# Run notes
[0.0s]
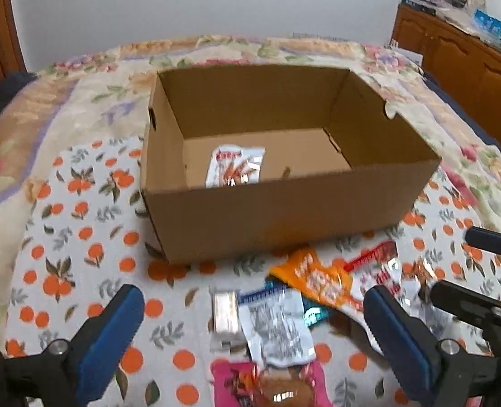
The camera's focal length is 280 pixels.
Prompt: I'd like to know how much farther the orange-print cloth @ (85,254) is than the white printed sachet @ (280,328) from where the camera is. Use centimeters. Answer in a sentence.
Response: The depth of the orange-print cloth @ (85,254) minus the depth of the white printed sachet @ (280,328) comes out to 5.6 cm.

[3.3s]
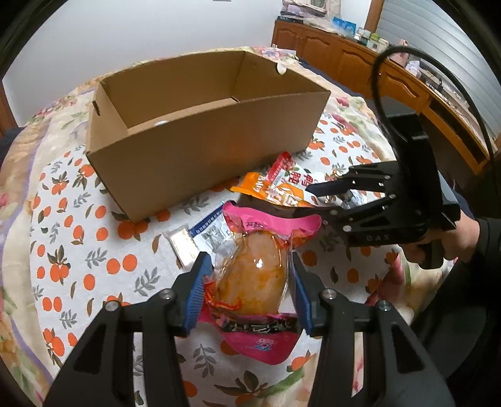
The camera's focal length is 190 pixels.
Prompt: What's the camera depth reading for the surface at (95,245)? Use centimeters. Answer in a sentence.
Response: The distance between the lens and the surface at (95,245) is 18.8 cm.

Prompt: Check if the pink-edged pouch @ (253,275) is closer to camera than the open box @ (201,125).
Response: yes

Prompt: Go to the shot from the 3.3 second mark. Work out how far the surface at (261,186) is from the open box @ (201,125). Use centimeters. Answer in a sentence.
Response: The straight-line distance between the surface at (261,186) and the open box @ (201,125) is 10.1 cm.

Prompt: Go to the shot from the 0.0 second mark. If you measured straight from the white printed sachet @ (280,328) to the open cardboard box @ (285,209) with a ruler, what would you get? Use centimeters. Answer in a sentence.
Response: As the crow flies, the white printed sachet @ (280,328) to the open cardboard box @ (285,209) is 11.1 cm.

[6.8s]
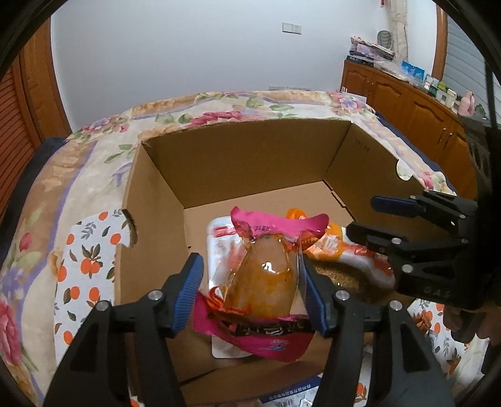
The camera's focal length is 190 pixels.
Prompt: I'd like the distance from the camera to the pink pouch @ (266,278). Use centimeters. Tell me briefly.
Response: The pink pouch @ (266,278) sits 9.8 cm from the camera.

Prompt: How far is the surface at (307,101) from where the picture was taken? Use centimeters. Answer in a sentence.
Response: From where the picture was taken, the surface at (307,101) is about 71.6 cm away.

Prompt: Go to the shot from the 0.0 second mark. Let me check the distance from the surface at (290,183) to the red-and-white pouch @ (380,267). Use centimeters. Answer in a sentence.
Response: From the surface at (290,183) to the red-and-white pouch @ (380,267) it is 16.3 cm.

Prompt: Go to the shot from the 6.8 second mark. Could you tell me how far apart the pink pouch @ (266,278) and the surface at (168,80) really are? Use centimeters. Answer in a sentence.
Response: The distance separating the pink pouch @ (266,278) and the surface at (168,80) is roughly 161.5 cm.

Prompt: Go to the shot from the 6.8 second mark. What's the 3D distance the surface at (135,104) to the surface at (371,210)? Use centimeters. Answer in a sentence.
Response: The surface at (135,104) and the surface at (371,210) sit about 168.7 cm from each other.

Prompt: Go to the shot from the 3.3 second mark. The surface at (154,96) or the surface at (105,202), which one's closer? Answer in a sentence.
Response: Between the surface at (105,202) and the surface at (154,96), the lens is nearest to the surface at (105,202).

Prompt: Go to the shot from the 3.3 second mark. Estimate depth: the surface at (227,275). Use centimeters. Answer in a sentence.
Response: From where the picture was taken, the surface at (227,275) is about 9.4 cm away.

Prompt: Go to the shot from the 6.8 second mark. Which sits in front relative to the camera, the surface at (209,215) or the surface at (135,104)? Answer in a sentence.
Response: Comparing the surface at (209,215) with the surface at (135,104), the nearer to the camera is the surface at (209,215).

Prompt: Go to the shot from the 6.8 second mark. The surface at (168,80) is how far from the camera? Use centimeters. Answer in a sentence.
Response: The camera is separated from the surface at (168,80) by 116.6 cm.

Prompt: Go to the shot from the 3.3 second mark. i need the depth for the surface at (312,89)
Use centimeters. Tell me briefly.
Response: The surface at (312,89) sits 25.0 cm from the camera.

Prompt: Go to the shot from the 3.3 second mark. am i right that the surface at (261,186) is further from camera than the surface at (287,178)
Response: no

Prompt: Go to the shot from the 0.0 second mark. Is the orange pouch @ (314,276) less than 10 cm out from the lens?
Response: no

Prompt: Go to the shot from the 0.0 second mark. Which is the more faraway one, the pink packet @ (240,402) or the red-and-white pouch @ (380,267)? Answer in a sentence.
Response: Comparing the red-and-white pouch @ (380,267) and the pink packet @ (240,402), the more distant object is the red-and-white pouch.

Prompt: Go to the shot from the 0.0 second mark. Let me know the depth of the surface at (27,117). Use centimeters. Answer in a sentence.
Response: The surface at (27,117) has a depth from the camera of 45.3 cm.

